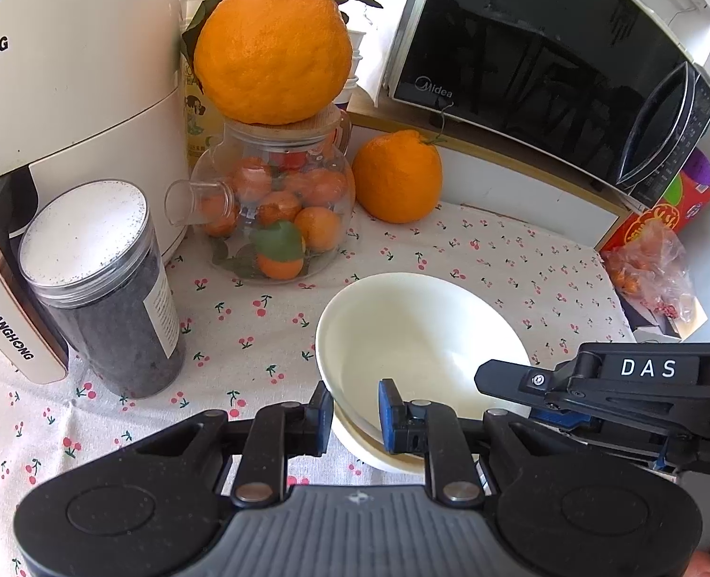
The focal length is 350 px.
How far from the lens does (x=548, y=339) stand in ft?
1.058

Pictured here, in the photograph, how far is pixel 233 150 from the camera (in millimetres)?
220

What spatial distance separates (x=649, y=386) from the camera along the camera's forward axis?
82 mm

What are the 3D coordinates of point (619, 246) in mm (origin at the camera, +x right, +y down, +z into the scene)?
(605, -105, 636)

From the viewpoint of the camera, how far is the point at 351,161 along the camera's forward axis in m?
0.399

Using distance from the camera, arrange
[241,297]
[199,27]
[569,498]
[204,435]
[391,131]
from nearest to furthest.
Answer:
[569,498]
[204,435]
[199,27]
[241,297]
[391,131]

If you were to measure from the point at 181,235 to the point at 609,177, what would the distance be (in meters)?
0.508

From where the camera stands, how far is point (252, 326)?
0.249 m

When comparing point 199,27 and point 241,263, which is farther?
point 241,263

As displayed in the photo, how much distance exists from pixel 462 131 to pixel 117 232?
411 mm

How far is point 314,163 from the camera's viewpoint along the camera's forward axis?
24.0 centimetres

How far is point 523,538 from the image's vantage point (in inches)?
1.68

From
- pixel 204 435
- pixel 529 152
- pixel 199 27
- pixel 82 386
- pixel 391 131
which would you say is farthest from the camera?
pixel 529 152

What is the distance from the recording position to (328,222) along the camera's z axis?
11.25 inches

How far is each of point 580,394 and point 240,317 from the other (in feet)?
0.731

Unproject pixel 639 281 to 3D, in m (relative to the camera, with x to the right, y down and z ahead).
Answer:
(0.586, -0.024, 0.547)

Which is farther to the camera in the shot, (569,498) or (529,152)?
(529,152)

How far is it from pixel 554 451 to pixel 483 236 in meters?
0.366

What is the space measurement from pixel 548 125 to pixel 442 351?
305 millimetres

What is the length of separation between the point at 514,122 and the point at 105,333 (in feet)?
1.324

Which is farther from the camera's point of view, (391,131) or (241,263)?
(391,131)

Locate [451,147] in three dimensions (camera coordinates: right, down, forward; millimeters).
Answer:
(119, -177, 402)

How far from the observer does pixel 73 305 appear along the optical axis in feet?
0.375
